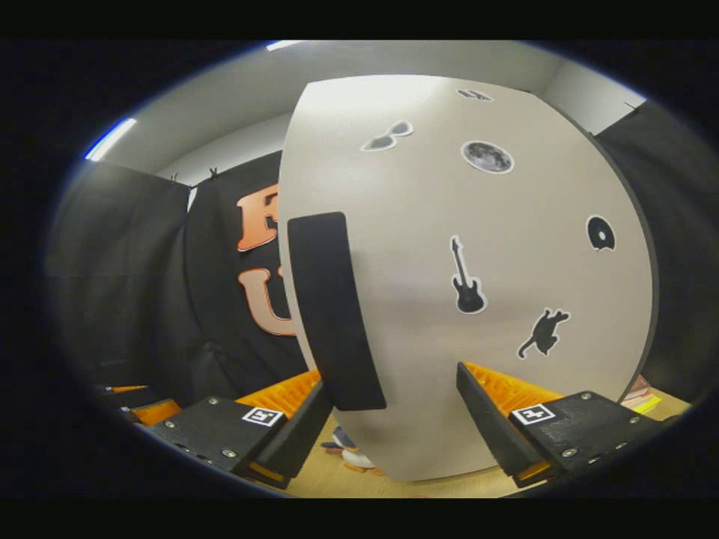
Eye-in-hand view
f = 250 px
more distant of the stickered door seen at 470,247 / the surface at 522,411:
stickered door seen at 470,247
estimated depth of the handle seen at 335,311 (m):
0.113
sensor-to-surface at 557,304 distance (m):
0.127
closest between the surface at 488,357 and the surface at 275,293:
surface at 488,357
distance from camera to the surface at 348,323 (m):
0.113
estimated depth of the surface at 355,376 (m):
0.112
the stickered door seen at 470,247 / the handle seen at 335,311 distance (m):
0.094
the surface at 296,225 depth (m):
0.116
